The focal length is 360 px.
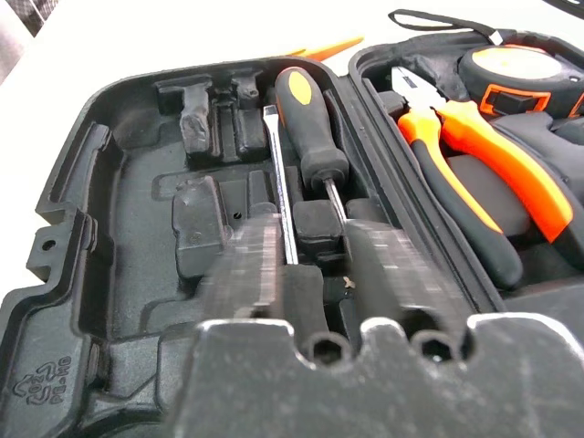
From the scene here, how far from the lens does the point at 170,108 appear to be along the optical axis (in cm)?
21.7

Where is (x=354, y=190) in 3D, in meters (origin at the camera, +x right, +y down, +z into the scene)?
(0.030, -0.012, 0.162)

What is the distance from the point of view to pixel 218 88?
216 millimetres

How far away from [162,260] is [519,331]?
0.14m

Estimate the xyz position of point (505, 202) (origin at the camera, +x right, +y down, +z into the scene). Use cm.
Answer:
(9.2, -0.6, 15.2)

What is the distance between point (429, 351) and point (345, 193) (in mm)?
112

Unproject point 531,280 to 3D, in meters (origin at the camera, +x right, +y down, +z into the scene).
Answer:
(0.089, 0.023, 0.130)

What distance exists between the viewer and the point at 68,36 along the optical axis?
0.32 metres

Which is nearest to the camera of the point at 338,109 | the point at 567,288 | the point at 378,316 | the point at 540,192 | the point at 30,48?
the point at 378,316

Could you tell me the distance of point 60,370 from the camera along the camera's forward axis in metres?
0.11

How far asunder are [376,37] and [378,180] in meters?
0.20

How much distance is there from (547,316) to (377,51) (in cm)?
17.9

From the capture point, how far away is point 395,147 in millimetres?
164

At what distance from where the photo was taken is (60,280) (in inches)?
4.86

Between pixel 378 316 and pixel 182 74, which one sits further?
pixel 182 74

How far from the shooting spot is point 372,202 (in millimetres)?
151

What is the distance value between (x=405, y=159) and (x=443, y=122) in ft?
0.14

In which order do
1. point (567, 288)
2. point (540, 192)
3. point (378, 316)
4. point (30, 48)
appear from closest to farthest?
point (378, 316) < point (567, 288) < point (540, 192) < point (30, 48)

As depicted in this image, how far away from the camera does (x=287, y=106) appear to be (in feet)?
0.62

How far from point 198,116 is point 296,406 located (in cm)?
17.5

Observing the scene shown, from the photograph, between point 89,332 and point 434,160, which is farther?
point 434,160

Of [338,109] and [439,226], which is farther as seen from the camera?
[338,109]

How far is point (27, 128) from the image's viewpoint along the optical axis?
232 mm
